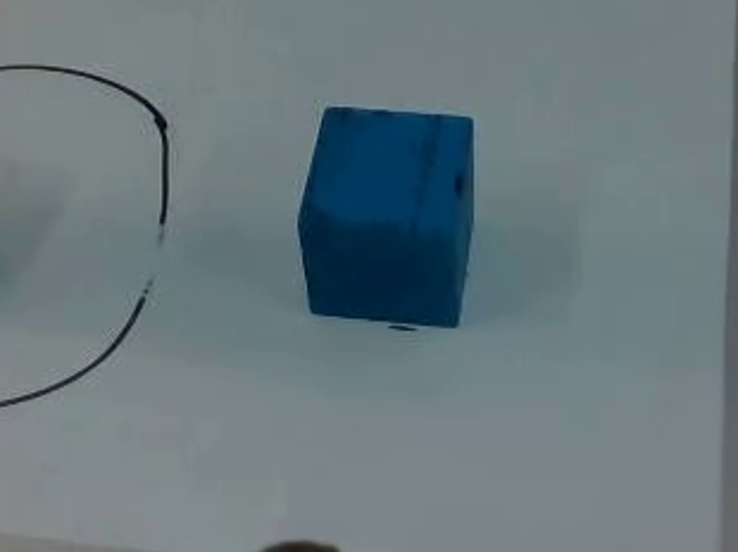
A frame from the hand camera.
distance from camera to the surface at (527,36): 55.9 cm
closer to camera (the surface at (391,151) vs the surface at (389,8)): the surface at (391,151)
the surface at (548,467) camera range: 43.5 cm
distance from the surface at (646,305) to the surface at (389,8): 17.5 cm
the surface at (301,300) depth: 48.1 cm
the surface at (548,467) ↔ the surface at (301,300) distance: 10.2 cm
